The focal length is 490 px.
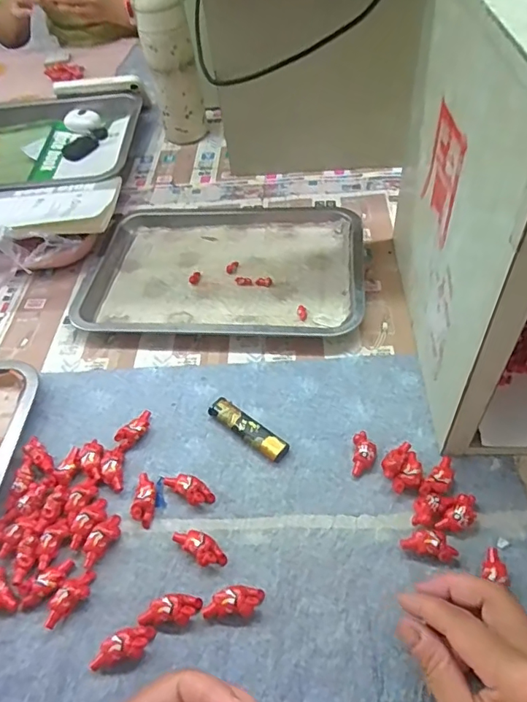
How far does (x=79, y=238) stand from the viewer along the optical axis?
22.77 inches

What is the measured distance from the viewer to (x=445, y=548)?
35.1 cm

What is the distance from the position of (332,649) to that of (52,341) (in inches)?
15.68

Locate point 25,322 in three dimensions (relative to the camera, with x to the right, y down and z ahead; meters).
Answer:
(-0.267, -0.031, 0.552)

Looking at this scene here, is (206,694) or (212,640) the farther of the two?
(212,640)

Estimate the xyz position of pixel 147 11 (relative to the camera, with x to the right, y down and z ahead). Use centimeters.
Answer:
(-15.0, -43.8, 63.6)

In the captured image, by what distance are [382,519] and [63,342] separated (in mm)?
366

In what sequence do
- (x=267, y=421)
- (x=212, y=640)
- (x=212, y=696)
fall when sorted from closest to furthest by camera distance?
(x=212, y=696)
(x=212, y=640)
(x=267, y=421)

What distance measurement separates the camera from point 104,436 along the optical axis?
0.45m

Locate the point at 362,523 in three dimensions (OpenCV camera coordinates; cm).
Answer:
(7.6, 13.2, 37.8)

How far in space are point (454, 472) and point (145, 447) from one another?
26.1 centimetres

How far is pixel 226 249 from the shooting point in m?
0.60

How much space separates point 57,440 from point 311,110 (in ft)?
1.70

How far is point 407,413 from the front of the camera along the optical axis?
436 millimetres

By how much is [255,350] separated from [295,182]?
0.982 ft

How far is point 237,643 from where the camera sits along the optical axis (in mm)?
334

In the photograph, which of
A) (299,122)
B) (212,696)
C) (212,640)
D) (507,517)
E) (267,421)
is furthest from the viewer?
(299,122)

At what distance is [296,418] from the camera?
443mm

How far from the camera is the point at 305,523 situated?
1.253ft

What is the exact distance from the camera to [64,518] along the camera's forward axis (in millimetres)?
392

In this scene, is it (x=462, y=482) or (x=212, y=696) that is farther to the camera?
(x=462, y=482)

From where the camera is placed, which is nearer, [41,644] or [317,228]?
[41,644]

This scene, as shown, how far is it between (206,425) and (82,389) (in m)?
0.14
